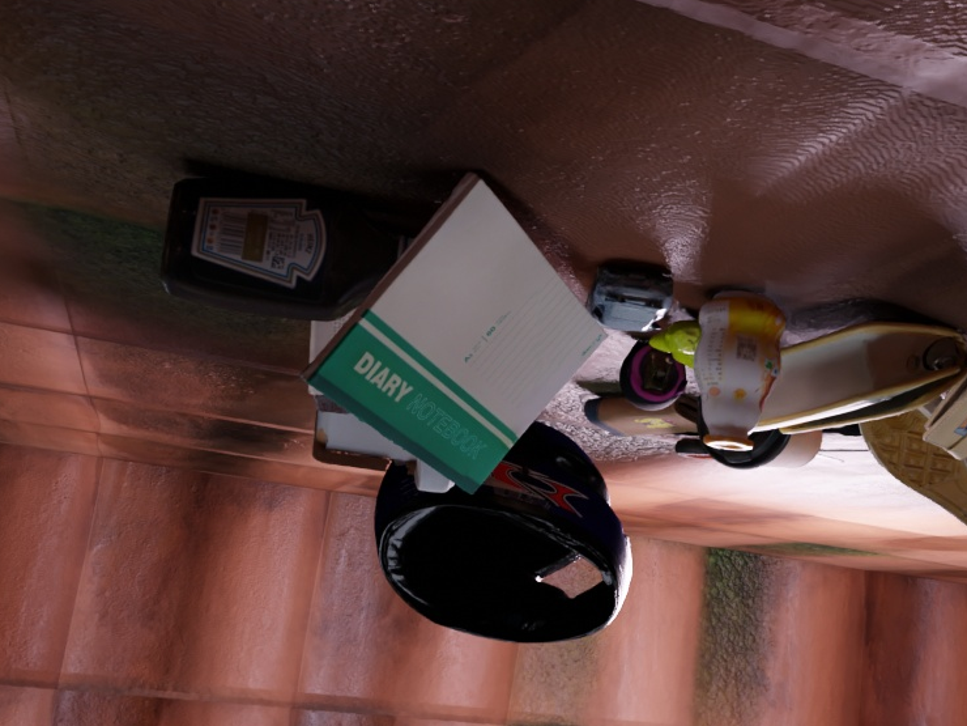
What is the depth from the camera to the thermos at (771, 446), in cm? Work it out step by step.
Edges: (706, 451), (821, 447)
Physical span across the view ≈ 10.5 cm
Span in the image = sqrt((821 - 706)^2 + (451 - 447)^2) = 115 px
Focal length ≈ 1200 px
Depth = focal length * physical span / span in the image = 1200 * 10.5 / 115 = 109.6 cm
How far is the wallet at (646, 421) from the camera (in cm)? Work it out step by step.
Edges: (586, 417), (691, 418)
Physical span across the view ≈ 11.2 cm
Span in the image = sqrt((691 - 586)^2 + (418 - 417)^2) = 105 px
Depth = focal length * physical span / span in the image = 1200 * 11.2 / 105 = 128.0 cm
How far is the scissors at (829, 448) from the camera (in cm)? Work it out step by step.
Edges: (675, 450), (868, 450)
Physical span across the view ≈ 20.5 cm
Span in the image = 868 - 675 = 193 px
Depth = focal length * physical span / span in the image = 1200 * 20.5 / 193 = 127.5 cm
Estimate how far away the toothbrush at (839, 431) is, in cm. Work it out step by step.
Edges: (695, 431), (860, 429)
Physical span across the view ≈ 17.9 cm
Span in the image = sqrt((860 - 695)^2 + (431 - 429)^2) = 165 px
Depth = focal length * physical span / span in the image = 1200 * 17.9 / 165 = 130.2 cm
